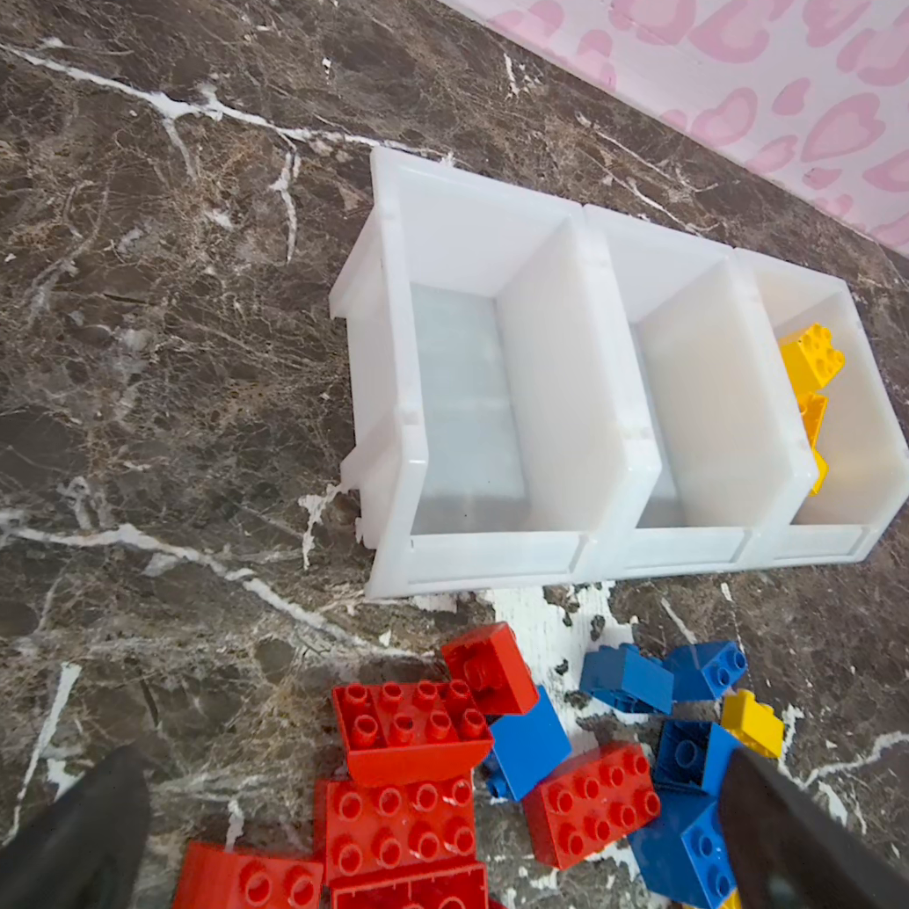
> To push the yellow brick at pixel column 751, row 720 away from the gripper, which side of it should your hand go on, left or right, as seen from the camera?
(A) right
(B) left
B
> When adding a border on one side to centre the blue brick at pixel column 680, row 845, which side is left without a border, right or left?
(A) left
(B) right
A
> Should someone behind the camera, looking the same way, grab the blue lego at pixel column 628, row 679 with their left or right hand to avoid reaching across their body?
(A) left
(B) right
B
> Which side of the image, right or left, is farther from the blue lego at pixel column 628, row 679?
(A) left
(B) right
A
